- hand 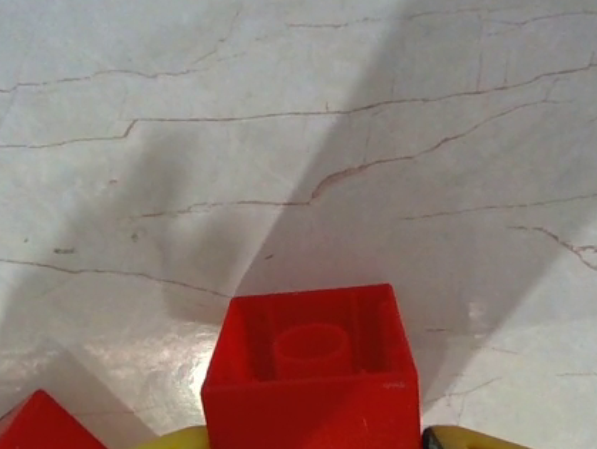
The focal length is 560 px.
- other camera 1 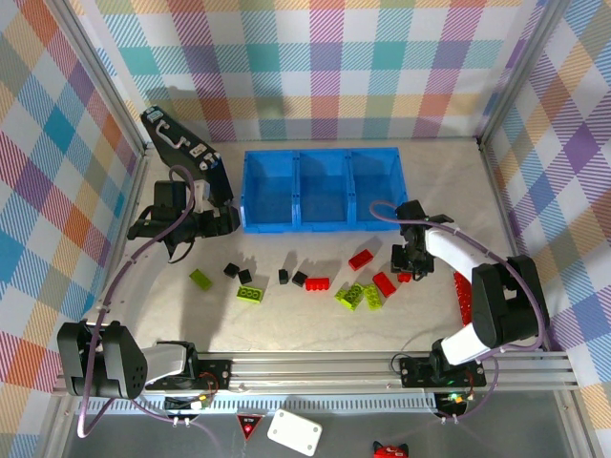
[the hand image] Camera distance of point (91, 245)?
roughly 4.2 inches
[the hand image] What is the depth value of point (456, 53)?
roughly 3.7 inches
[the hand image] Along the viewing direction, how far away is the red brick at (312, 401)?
roughly 3.1 inches
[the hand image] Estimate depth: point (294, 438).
roughly 3.2 inches
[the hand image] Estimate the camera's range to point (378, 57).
roughly 3.8 inches
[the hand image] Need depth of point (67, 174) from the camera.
roughly 4.1 inches
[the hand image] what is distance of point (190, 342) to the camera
roughly 4.5 inches
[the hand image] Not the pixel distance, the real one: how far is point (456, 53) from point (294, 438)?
roughly 2.7 inches
